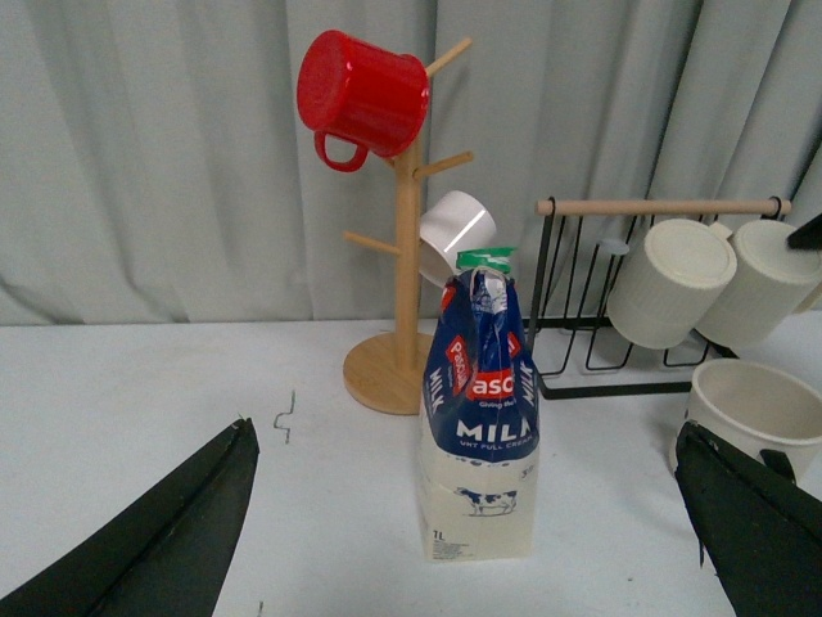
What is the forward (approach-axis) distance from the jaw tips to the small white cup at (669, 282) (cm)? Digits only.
28.7
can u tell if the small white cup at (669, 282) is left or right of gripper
right
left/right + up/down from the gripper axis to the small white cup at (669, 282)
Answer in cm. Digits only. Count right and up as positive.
[19.6, -11.0]
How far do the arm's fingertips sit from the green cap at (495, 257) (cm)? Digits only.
18.8
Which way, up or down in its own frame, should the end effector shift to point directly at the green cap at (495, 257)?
down
